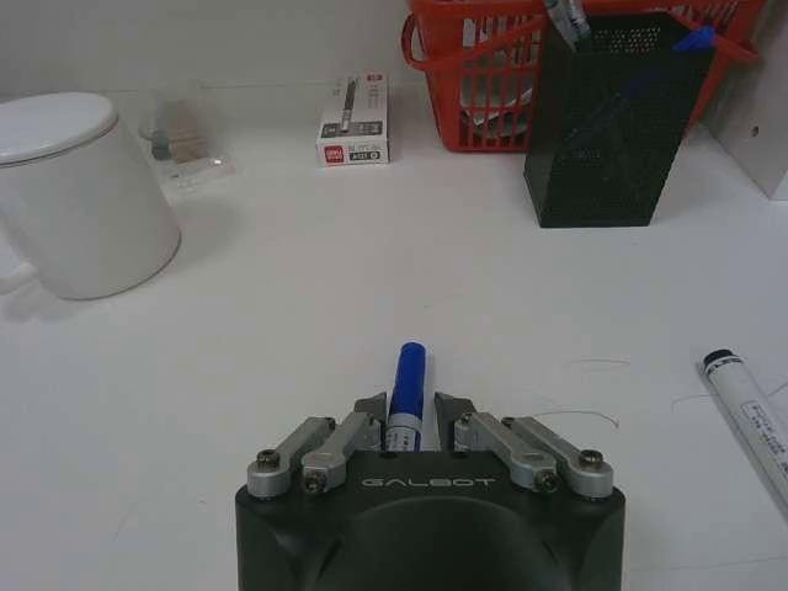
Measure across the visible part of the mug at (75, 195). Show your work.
True span ≈ 12.3 cm
Edges: (25, 98), (124, 290)
Span in pixels = √((124 − 25)² + (290 − 98)²) = 216 px
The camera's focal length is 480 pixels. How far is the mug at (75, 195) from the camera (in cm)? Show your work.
Depth = focal length × true span / span in pixels = 480 × 12.3 / 216 = 27.3 cm
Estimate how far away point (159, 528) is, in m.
0.194
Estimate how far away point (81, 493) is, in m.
0.207
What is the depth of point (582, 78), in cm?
25.1
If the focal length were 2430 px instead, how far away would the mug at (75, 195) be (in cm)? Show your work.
Depth = focal length × true span / span in pixels = 2430 × 12.3 / 216 = 138.4 cm
